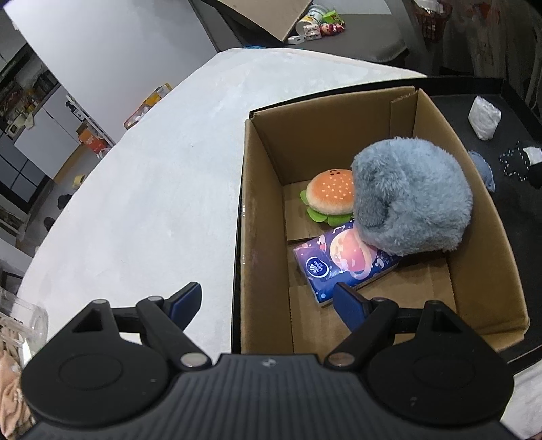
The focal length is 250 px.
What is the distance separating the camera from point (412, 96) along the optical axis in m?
0.16

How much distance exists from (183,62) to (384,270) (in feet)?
5.30

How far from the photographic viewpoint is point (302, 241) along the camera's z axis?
0.22 metres

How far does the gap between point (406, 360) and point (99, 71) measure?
157.7cm

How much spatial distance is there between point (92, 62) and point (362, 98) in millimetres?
1468

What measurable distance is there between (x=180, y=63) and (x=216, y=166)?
1.36 metres

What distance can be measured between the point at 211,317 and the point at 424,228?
0.20 m

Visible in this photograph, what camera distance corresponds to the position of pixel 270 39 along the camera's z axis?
537 mm

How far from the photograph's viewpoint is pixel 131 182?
0.41 m

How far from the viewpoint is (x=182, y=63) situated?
1.24 meters

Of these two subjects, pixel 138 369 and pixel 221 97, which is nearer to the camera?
pixel 138 369

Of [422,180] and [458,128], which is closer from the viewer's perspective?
[422,180]

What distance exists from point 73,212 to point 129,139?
223 mm

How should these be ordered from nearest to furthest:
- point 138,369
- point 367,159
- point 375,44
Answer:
point 138,369
point 367,159
point 375,44

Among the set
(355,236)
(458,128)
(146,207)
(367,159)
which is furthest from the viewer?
(146,207)

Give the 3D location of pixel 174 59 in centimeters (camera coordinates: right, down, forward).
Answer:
(-56.2, -100.5, 119.9)

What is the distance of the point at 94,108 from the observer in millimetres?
1047

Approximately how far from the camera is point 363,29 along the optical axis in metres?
0.50

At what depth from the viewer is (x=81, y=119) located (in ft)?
4.04

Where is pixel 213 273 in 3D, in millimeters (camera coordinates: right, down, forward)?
(-55, 48, 251)

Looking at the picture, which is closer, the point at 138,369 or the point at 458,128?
the point at 138,369

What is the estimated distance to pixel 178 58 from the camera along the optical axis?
3.973 ft

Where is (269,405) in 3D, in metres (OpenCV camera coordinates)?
(0.000, 0.037, 0.043)
